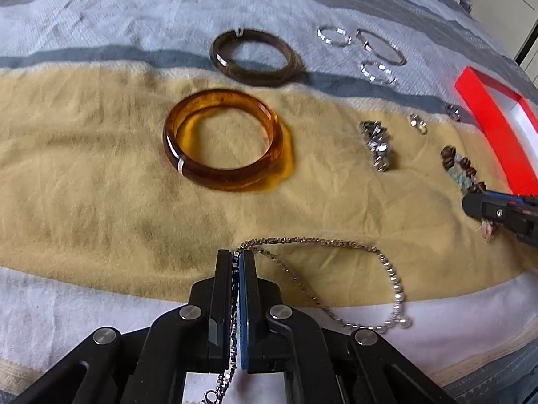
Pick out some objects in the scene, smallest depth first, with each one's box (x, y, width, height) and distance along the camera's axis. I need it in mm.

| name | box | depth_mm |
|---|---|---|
| amber bangle | [163, 89, 120, 101] | 151 |
| silver bracelet | [360, 121, 30, 51] | 187 |
| dark brown bangle | [210, 29, 89, 58] | 203 |
| silver ring | [409, 113, 19, 22] | 204 |

